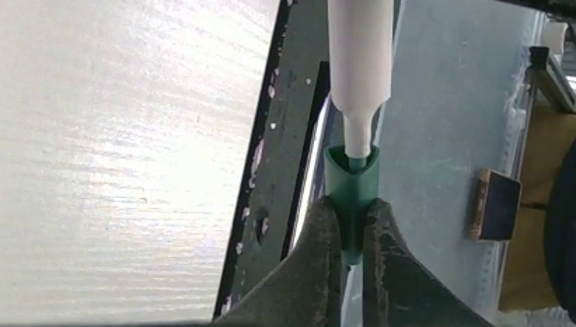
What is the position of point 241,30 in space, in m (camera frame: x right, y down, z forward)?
(-0.021, -0.064, 0.290)

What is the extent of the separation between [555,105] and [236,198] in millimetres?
727

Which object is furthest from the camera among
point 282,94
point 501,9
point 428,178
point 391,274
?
point 501,9

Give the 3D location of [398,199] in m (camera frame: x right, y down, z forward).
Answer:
(0.087, 0.028, 0.461)

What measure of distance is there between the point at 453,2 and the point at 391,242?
1.420ft

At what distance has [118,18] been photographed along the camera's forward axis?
0.764 ft

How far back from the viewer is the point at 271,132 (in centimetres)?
31.8

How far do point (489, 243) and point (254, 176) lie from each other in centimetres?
47.3

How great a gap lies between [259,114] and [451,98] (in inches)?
10.61

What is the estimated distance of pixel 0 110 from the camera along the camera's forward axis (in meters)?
0.203

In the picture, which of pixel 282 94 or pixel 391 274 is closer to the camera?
pixel 391 274

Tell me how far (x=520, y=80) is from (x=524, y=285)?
400 mm

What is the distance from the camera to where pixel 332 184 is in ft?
0.444

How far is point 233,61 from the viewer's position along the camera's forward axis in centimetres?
28.9

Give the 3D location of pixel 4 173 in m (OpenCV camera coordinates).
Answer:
(-0.091, 0.003, 0.208)

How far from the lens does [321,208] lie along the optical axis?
5.39 inches

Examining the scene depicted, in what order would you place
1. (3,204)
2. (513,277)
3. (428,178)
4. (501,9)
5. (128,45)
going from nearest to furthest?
(3,204), (128,45), (428,178), (501,9), (513,277)

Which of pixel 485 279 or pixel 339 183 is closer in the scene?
pixel 339 183

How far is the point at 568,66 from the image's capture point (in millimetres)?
934

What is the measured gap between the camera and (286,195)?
0.339 m

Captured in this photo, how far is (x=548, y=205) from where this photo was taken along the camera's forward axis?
3.005ft

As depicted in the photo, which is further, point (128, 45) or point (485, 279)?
point (485, 279)

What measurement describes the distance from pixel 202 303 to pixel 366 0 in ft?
0.723
